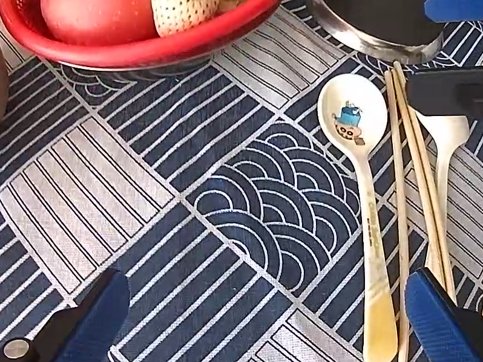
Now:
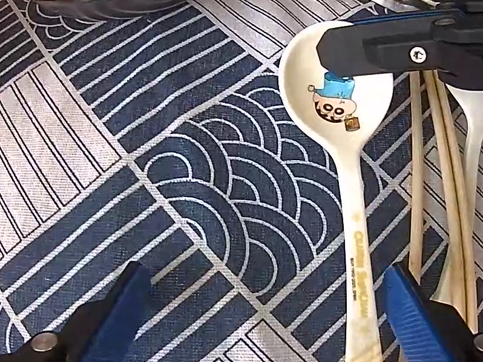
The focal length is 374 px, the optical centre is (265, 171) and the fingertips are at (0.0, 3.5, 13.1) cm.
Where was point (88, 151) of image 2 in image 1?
[145, 193]
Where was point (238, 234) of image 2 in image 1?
[273, 248]
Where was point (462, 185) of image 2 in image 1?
[435, 195]
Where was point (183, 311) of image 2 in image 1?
[238, 308]
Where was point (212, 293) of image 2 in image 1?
[258, 293]
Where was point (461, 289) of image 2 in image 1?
[440, 275]
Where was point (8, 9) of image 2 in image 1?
[43, 66]
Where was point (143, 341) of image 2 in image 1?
[209, 335]
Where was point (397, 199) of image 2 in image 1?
[387, 210]
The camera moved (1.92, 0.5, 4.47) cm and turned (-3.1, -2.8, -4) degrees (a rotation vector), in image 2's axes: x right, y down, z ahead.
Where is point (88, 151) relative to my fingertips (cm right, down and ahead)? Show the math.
Match in image 1: (145, 193)
Lens distortion: too large to triangulate
Depth by eye ≈ 13.5 cm
Right of the camera ≈ -6.9 cm
Down from the camera ≈ -0.7 cm
Offset = (right, down, depth) − fingertips = (-6.9, -0.7, 13.5) − (0.0, 3.5, 13.1) = (-6.9, -4.2, 0.4) cm
Would closing now pinch that exact spot? no
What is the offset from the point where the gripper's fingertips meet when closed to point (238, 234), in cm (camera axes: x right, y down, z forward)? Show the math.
Match in image 1: (273, 248)
Lens distortion: small
Corrected for the turn = (273, 248) rotated by (3.1, 2.8, 4) degrees = (286, 228)
Shift in x = 286 − 238 = 48 px
Pixels from centre = 286 − 265 = 21 px
Depth = (focal length × move right − pixels from centre × move ahead) / shift = (374 × 1.92 − 21 × 4.47) / 48 = (718.08 − 93.87) / 48 = 624.21 / 48 = 13.0 cm
Right of the camera = (x − centre x) × depth / focal length = (238 − 265) × 13.0 / 374 = -0.9 cm
Down from the camera = (y − centre y) × depth / focal length = (234 − 171) × 13.0 / 374 = 2.2 cm
Offset = (right, down, depth) − fingertips = (-0.9, 2.2, 13.0) − (0.0, 3.5, 13.1) = (-0.9, -1.3, -0.1) cm
Would closing now pinch that exact spot? maybe
